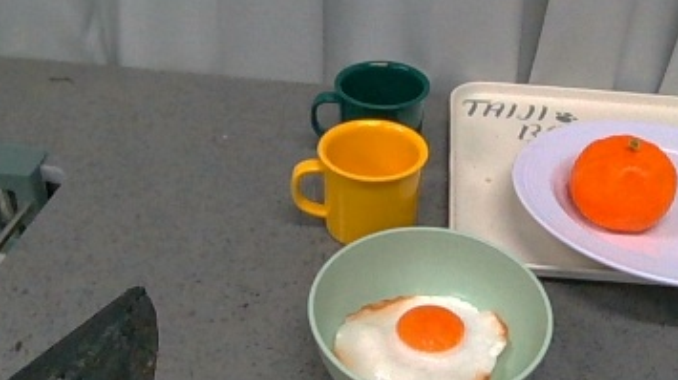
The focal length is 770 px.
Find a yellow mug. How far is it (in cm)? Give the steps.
Location: (371, 161)
Opposite edges: (295, 168), (417, 191)
Size in the image = sqrt((417 - 295)^2 + (191 - 168)^2) = 124 px
Physical size ≈ 8.6 cm
Depth = focal length * physical size / size in the image = 770 * 8.6 / 124 = 53.4 cm
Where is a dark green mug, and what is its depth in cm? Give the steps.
Location: (388, 90)
Opposite edges: (314, 100), (428, 93)
Size in the image = sqrt((428 - 314)^2 + (100 - 93)^2) = 114 px
Physical size ≈ 9.2 cm
Depth = focal length * physical size / size in the image = 770 * 9.2 / 114 = 62.1 cm
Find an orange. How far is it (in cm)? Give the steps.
Location: (621, 180)
Opposite edges: (570, 184), (677, 184)
Size in the image = 677 - 570 = 107 px
Physical size ≈ 7.5 cm
Depth = focal length * physical size / size in the image = 770 * 7.5 / 107 = 54.0 cm
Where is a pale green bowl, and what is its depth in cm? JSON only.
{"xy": [413, 260], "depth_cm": 47.7}
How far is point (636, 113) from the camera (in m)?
0.724
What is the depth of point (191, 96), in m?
0.731
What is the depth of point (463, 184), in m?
0.619
